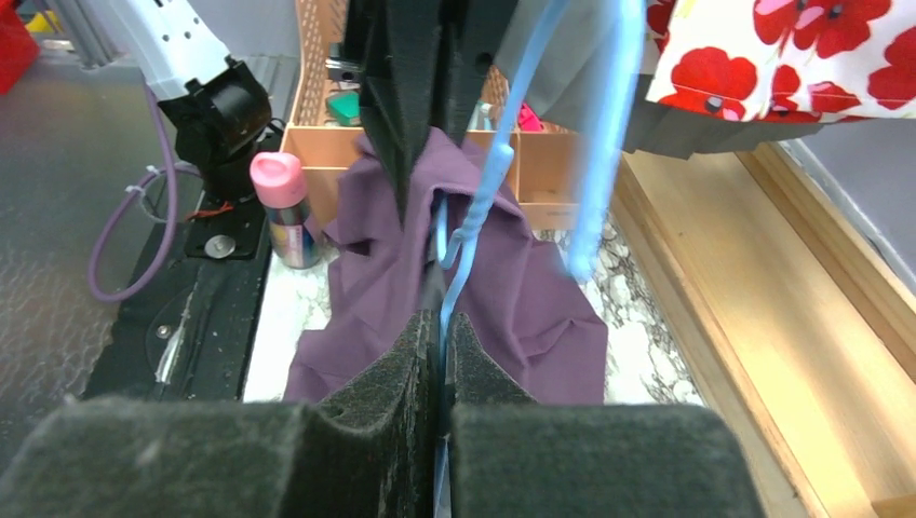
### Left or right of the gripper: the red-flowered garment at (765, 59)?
It's right for the red-flowered garment at (765, 59).

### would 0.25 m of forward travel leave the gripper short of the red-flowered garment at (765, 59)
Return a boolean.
false

